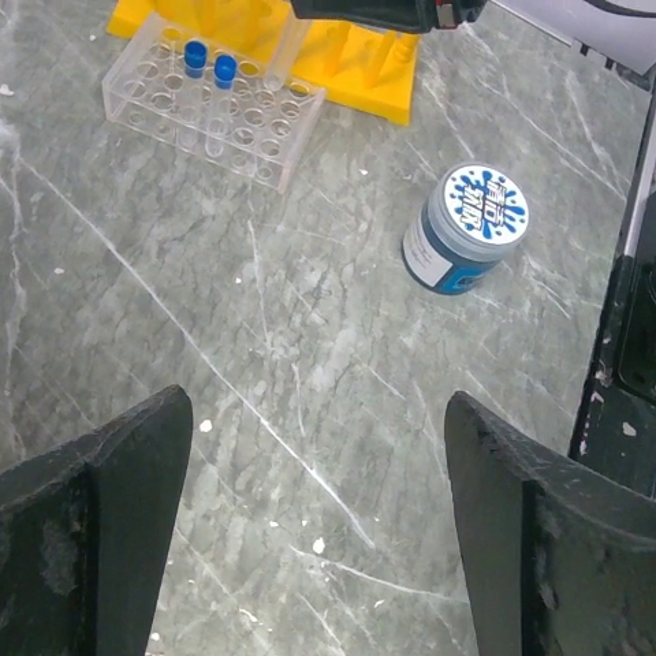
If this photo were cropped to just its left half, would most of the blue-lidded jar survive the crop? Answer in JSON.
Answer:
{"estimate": "no"}
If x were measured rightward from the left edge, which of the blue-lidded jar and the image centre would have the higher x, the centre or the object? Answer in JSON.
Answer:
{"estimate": "the object"}
